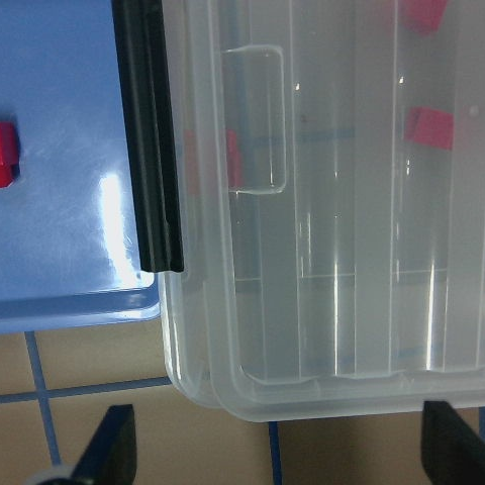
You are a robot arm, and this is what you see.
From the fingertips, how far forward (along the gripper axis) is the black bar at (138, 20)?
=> 109 mm
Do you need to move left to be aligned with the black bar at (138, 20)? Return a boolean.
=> True
